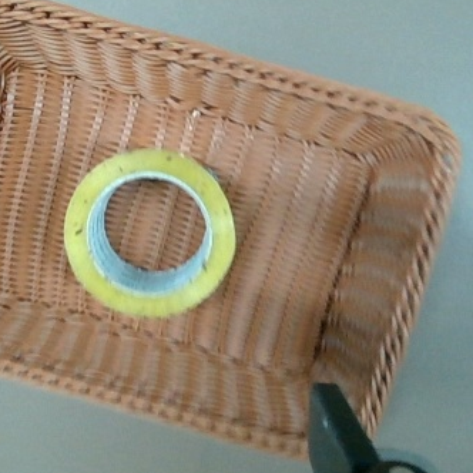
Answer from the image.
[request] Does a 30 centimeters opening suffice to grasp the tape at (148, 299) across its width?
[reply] yes
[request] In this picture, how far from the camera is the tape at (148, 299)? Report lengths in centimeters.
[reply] Maybe 37.1 centimeters.
